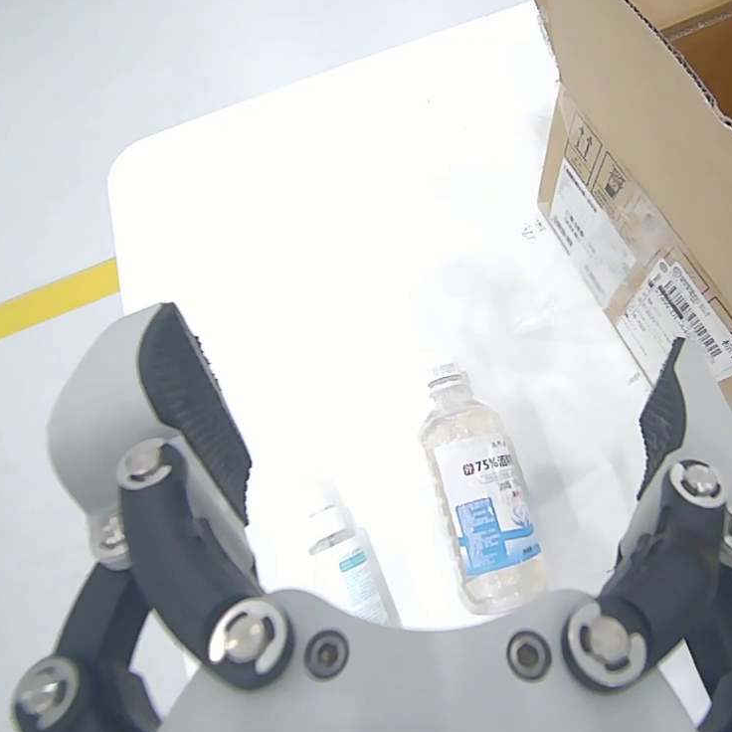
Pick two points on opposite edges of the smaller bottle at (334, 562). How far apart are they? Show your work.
Real size ≈ 4.5 cm
Edges: (313, 567), (371, 554)
Size in pixels = √((371 - 313)² + (567 - 554)²) = 59 px
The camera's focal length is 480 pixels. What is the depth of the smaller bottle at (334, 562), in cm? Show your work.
Distance from the camera = focal length × real size / size in pixels = 480 × 4.5 / 59 = 36.6 cm
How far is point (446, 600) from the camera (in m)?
0.369
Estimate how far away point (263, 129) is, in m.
0.529
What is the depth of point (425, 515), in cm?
39.1
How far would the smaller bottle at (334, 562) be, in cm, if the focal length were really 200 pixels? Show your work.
Distance from the camera = focal length × real size / size in pixels = 200 × 4.5 / 59 = 15.3 cm
